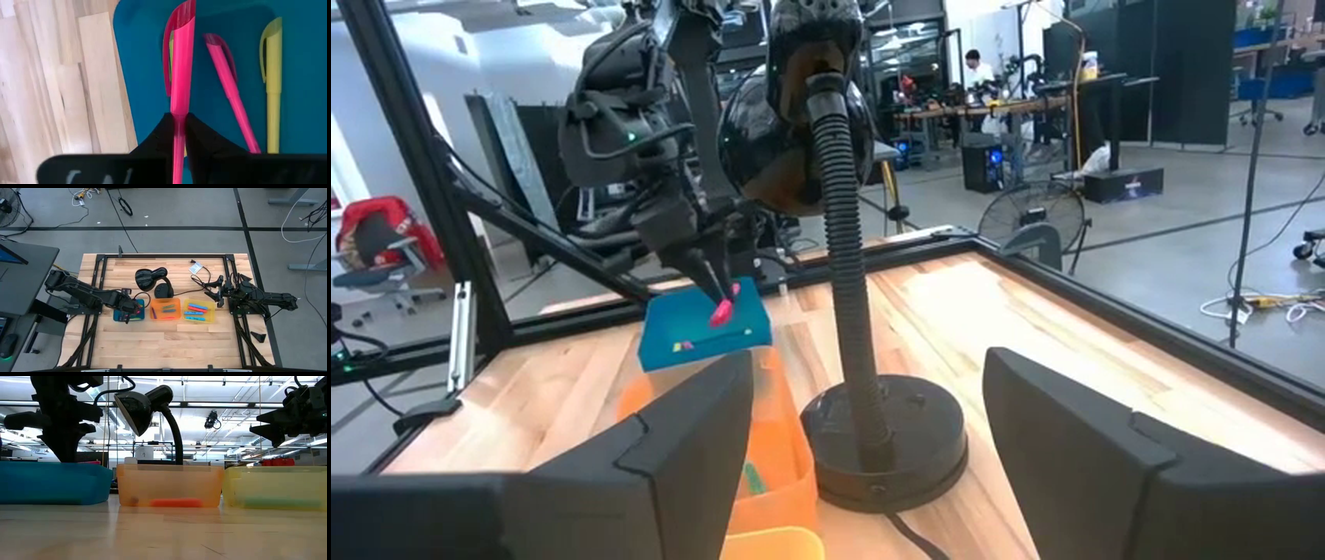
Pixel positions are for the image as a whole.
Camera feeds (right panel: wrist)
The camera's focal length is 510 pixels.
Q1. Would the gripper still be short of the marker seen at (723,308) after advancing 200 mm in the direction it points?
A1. Yes

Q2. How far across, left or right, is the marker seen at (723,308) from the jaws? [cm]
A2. Left by 11.8 cm

